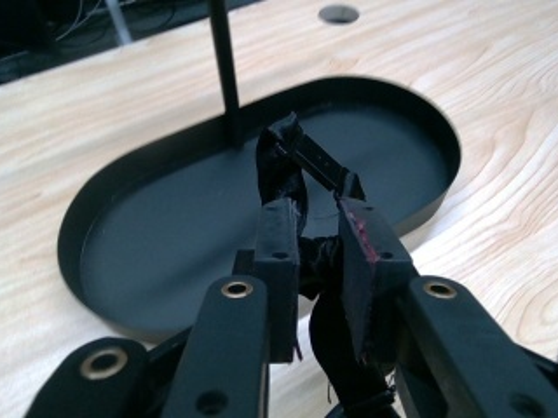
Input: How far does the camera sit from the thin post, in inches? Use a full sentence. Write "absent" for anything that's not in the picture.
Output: In this image, the depth of the thin post is roughly 10.1 in.
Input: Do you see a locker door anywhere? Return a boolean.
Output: False
